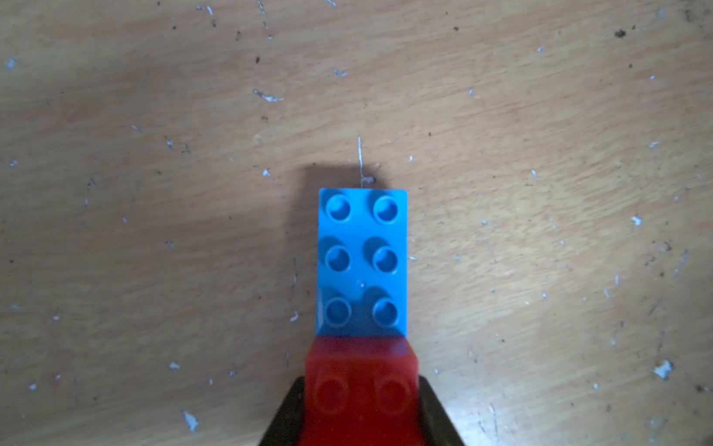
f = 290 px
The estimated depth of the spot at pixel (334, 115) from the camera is 0.122 m.
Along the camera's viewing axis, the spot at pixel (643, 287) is 0.122 m out.
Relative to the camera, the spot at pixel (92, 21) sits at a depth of 0.122 m.
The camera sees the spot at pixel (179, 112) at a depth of 0.120 m.
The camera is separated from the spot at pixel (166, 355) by 0.112 m.
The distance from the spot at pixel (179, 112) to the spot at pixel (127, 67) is 0.029 m.
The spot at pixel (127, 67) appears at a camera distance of 0.121 m.
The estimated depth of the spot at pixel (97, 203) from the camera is 0.116 m.
